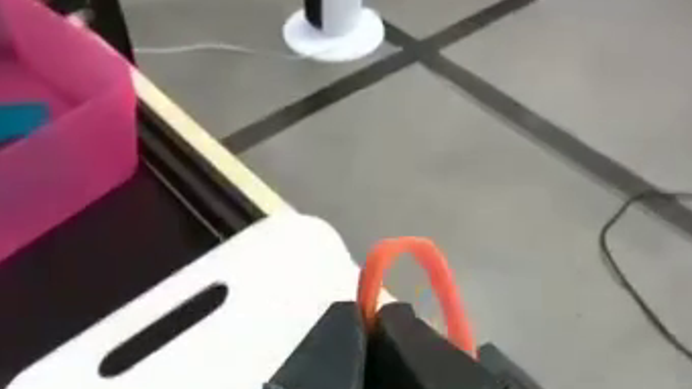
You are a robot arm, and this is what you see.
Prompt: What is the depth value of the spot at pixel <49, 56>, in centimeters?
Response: 40.9 cm

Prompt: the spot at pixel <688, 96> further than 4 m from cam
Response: nope

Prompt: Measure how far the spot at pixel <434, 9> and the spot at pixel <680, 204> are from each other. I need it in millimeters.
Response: 936 mm

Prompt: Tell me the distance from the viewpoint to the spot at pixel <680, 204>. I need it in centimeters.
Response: 152.7 cm

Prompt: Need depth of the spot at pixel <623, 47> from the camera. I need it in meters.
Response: 1.936 m

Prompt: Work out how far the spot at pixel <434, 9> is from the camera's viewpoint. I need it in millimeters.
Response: 2069 mm

